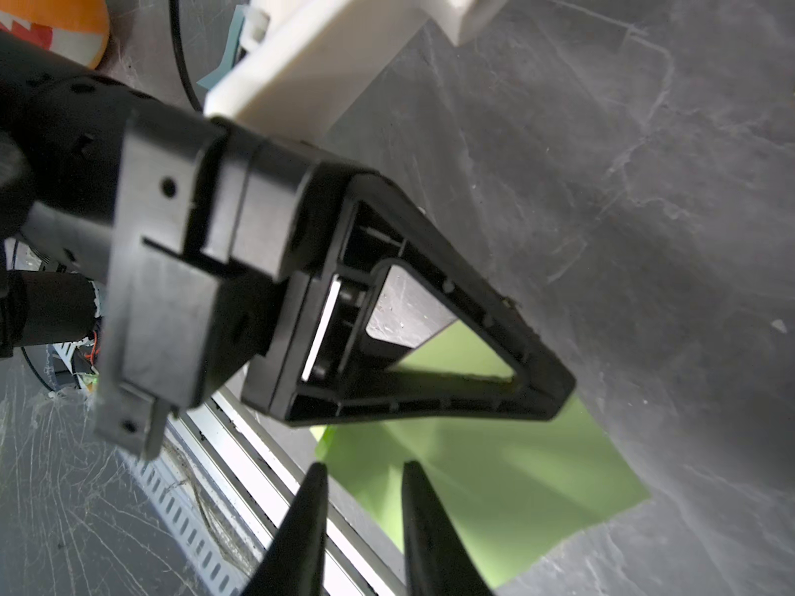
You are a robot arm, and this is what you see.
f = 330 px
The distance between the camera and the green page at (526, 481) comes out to 10.6cm.
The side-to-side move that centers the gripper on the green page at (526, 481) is 5.4cm to the right.
